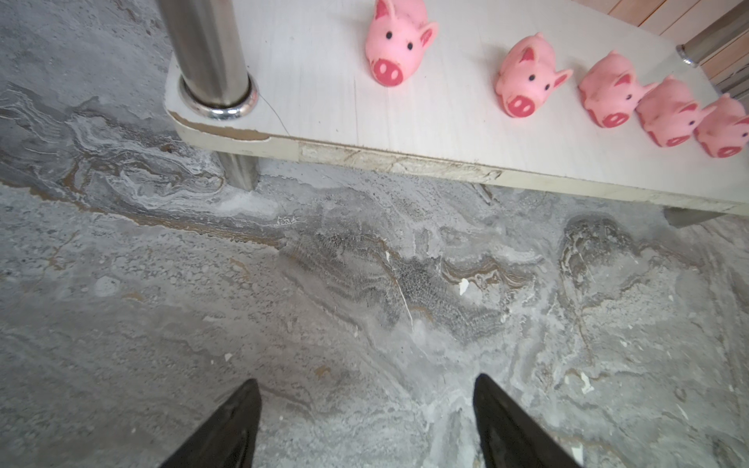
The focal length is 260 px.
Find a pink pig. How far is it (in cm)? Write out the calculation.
Pixel: (402, 33)
Edge pixels: (368, 33), (426, 48)
Size in the image = √((426 - 368)² + (48 - 33)²) = 60 px
True size ≈ 3.0 cm
Distance = focal length · true size / size in the image = 260 · 3.0 / 60 = 13.0 cm
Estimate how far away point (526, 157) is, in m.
0.160
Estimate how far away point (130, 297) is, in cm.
13.6
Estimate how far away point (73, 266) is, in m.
0.134
